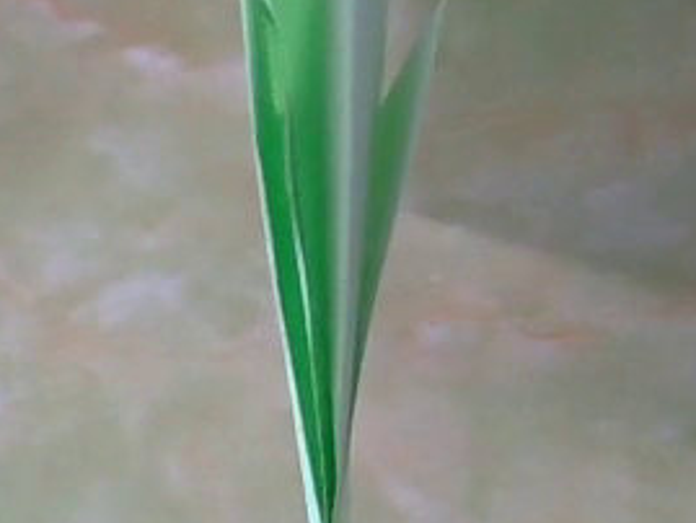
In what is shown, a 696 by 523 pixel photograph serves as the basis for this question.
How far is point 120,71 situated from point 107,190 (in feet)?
0.093

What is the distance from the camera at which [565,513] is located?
19.3cm

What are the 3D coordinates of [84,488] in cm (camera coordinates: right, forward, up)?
(-5.9, 22.4, -5.0)

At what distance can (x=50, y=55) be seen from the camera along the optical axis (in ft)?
0.788

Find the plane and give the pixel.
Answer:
(319, 89)

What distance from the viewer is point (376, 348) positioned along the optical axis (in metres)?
0.207

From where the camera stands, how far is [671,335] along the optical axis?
0.190 m

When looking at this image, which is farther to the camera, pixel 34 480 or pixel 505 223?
pixel 34 480

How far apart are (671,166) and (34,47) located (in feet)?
0.494

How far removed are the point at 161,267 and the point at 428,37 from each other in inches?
3.03

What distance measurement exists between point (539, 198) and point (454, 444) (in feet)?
0.168

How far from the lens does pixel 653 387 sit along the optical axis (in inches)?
7.49

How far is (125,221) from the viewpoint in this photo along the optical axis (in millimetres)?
229

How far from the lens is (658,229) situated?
193 millimetres

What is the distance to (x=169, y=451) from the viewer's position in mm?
219

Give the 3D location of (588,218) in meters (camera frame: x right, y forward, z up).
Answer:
(0.047, 0.197, 0.008)

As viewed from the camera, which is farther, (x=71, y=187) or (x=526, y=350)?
(x=71, y=187)
